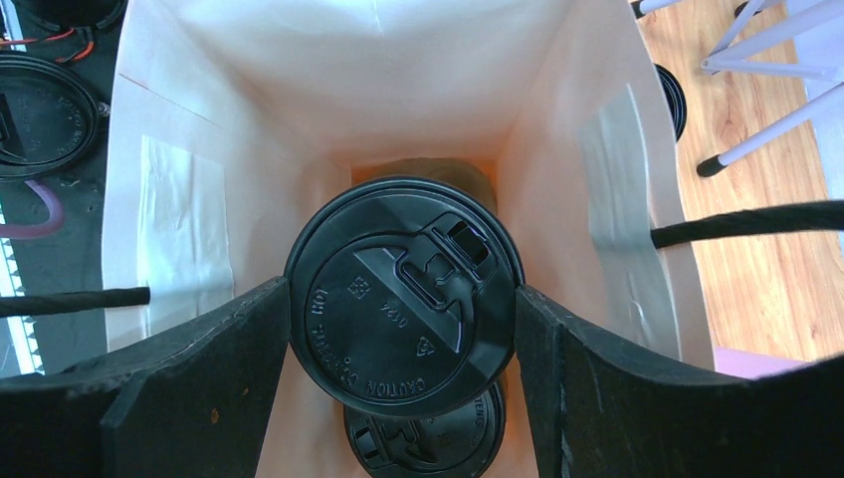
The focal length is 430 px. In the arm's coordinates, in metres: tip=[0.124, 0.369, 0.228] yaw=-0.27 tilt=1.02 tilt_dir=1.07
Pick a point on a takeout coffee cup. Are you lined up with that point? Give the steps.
Takeout coffee cup: pixel (398, 300)
Spot straight below the gripper: (400, 288)
Offset right in the image ≈ -0.003 m
Offset up in the image ≈ -0.004 m
Image right, in the arm's axes = (cos(yaw), sin(yaw)) = (cos(-0.27), sin(-0.27)) = (0.964, -0.267)
Image up, in the arm's axes = (-sin(yaw), cos(yaw)) = (0.267, 0.964)
Move = offset right × image right + offset up × image up = -0.003 × (0.964, -0.267) + (-0.004) × (0.267, 0.964) = (-0.004, -0.003) m
New position = tip + move = (0.124, 0.369) + (-0.004, -0.003) = (0.120, 0.366) m
Distance to move = √((-0.004)² + (-0.003)²) = 0.005 m
Lined up (within 0.02 m)? 0.005 < 0.02, so yes
